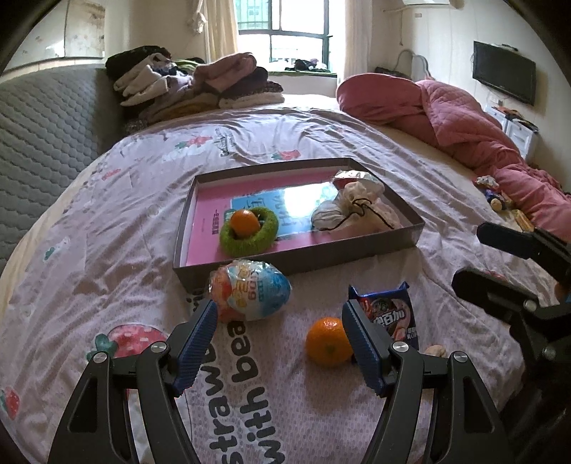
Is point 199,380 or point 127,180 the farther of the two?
point 127,180

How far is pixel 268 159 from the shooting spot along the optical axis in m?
0.468

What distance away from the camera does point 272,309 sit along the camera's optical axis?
0.584ft

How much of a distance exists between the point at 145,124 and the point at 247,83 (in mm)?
633

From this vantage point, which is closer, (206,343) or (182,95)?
(206,343)

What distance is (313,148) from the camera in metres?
0.516

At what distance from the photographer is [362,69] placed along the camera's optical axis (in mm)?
2137

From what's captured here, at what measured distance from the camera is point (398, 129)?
746mm

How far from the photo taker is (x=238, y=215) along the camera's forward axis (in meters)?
0.254

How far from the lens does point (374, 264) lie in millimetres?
240

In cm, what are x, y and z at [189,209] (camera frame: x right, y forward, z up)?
(-13.7, 30.5, 5.2)

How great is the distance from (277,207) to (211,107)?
43.71 inches

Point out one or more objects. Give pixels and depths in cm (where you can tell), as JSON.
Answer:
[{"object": "green ring", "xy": [249, 233]}, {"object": "shallow grey box", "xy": [300, 259], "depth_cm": 22.4}, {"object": "foil-wrapped toy egg", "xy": [251, 289], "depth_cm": 17.0}, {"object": "pink quilt", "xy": [463, 129]}, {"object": "white drawstring pouch", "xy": [352, 213], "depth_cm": 25.4}, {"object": "bed", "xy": [107, 232], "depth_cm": 28.9}]

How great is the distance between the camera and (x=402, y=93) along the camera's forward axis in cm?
66.1

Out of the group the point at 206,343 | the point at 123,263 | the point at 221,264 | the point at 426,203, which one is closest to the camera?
the point at 206,343

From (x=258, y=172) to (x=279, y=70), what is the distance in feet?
9.602

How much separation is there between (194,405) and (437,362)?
0.560ft

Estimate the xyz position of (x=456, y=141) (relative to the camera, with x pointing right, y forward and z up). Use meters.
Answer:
(0.580, 0.497, 0.342)
